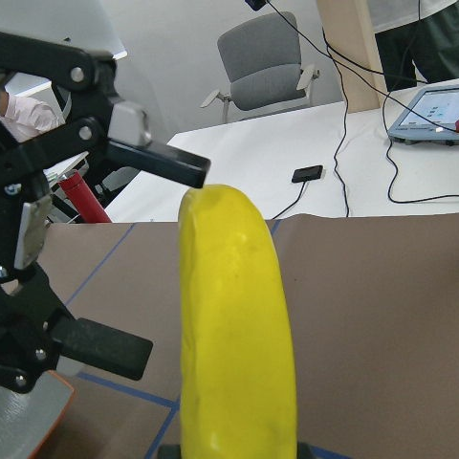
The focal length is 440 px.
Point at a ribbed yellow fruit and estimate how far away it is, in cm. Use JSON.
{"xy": [238, 401], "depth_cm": 12.0}
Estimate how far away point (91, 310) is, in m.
0.886
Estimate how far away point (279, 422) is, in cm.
12.0
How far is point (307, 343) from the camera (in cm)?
59.7
